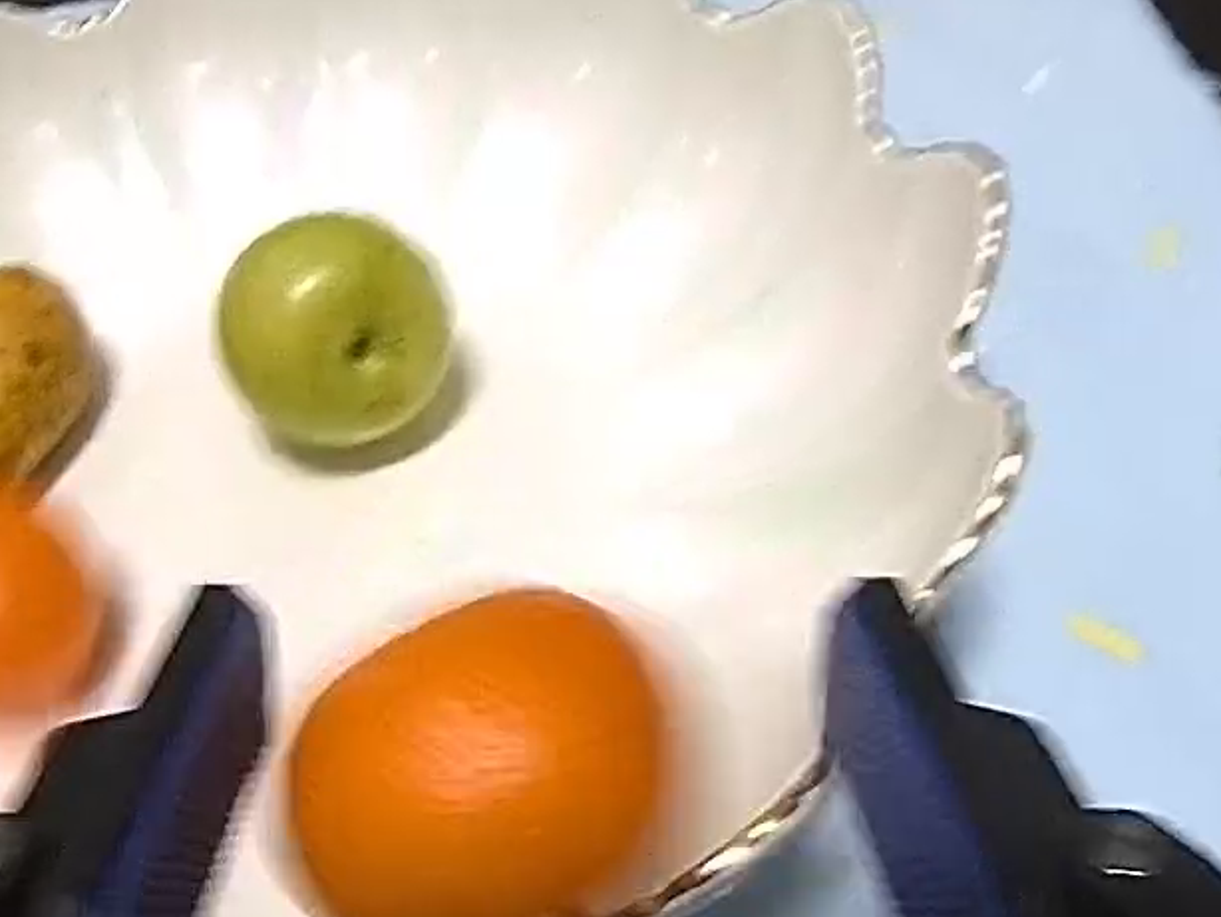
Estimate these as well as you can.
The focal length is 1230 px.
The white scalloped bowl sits 24.5 centimetres from the camera.
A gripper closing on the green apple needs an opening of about 4.6 centimetres.
